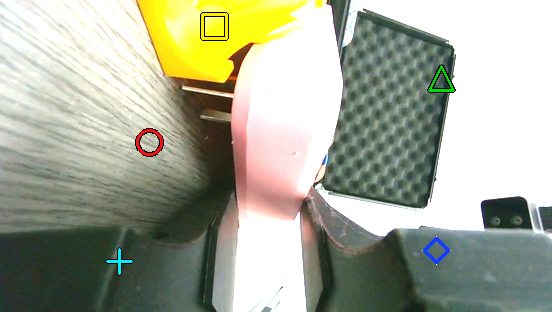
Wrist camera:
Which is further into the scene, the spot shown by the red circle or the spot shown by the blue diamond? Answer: the spot shown by the red circle
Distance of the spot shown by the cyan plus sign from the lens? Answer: 3.5 centimetres
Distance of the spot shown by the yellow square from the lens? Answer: 8.3 centimetres
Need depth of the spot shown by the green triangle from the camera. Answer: 48.5 centimetres
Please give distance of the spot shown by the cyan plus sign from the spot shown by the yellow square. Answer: 7.0 centimetres
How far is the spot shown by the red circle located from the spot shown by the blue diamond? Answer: 7.5 centimetres
